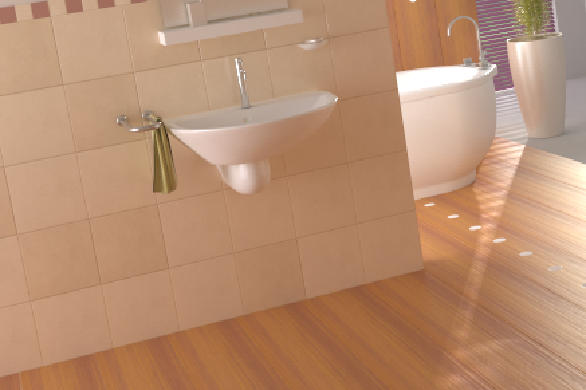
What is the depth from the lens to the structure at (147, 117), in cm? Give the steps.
Edges: (117, 124), (162, 120)
Physical size parallel to the image plane ≈ 17.0 cm
Size in pixels = sqrt((162 - 117)^2 + (124 - 120)^2) = 45 px
Focal length ≈ 1190 px
Distance = focal length * physical size / size in pixels = 1190 * 17.0 / 45 = 449.6 cm
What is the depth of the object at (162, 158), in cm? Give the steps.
Edges: (157, 117), (166, 193)
Physical size parallel to the image plane ≈ 29.4 cm
Size in pixels = sqrt((166 - 157)^2 + (193 - 117)^2) = 77 px
Distance = focal length * physical size / size in pixels = 1190 * 29.4 / 77 = 454.4 cm
